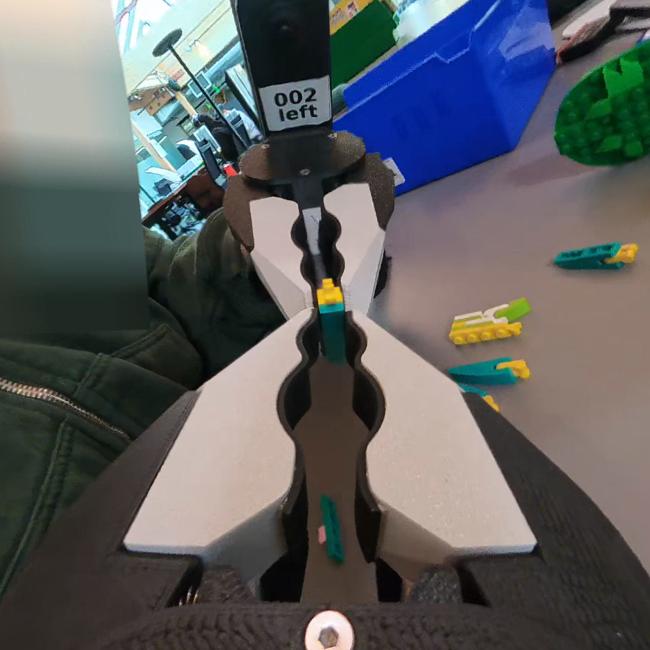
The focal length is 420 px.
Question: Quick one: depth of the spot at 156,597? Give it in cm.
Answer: The spot at 156,597 sits about 5.6 cm away.

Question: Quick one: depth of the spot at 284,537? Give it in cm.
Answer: The spot at 284,537 sits about 7.0 cm away.

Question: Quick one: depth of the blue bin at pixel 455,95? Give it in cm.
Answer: The blue bin at pixel 455,95 sits about 36.3 cm away.

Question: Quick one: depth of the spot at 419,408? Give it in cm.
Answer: The spot at 419,408 sits about 8.9 cm away.

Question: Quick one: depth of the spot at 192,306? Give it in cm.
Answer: The spot at 192,306 sits about 37.6 cm away.

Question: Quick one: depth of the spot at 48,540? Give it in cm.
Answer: The spot at 48,540 sits about 6.4 cm away.

